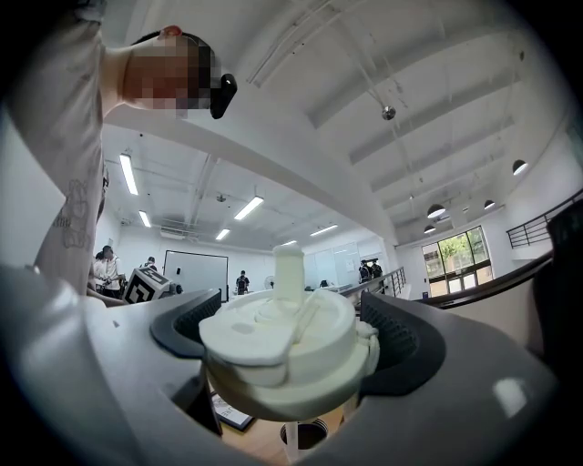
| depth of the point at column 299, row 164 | 1.4m |
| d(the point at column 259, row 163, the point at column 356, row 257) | 5.2m |
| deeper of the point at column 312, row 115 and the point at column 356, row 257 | The point at column 356, row 257 |
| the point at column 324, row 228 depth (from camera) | 5.3m |
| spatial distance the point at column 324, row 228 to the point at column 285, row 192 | 2.3m |
